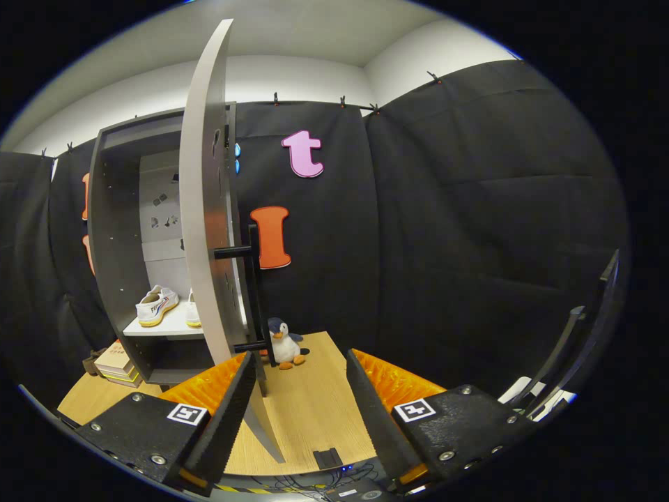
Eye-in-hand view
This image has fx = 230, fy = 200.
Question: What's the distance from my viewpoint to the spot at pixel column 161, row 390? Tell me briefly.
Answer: Roughly 44.0cm from the viewpoint.

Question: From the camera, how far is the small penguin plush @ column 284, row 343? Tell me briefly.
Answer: Approximately 73.5cm.

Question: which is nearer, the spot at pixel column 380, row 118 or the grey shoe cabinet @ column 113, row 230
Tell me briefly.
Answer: That would be the grey shoe cabinet @ column 113, row 230.

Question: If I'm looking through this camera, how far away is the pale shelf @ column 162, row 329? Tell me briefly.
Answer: It's about 39.0cm away.

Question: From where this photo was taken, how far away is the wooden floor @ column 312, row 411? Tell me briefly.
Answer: Somewhere near 46.3cm.

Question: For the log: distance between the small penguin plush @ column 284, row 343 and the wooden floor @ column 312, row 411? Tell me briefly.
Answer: About 32.3cm.

